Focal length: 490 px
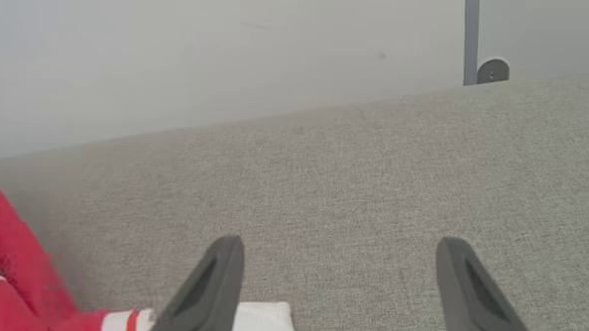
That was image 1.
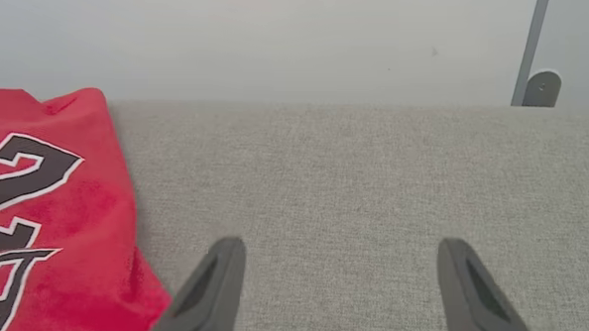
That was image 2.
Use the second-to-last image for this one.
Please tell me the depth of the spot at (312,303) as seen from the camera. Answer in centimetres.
23.3 centimeters.
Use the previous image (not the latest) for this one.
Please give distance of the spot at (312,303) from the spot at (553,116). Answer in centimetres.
23.0 centimeters.
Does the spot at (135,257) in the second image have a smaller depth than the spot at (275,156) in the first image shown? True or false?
True.
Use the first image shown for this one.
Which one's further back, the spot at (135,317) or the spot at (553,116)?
The spot at (553,116).
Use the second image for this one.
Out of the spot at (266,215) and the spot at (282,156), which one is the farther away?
The spot at (282,156).
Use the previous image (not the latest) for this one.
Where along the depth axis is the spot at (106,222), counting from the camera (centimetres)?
31.8 centimeters.
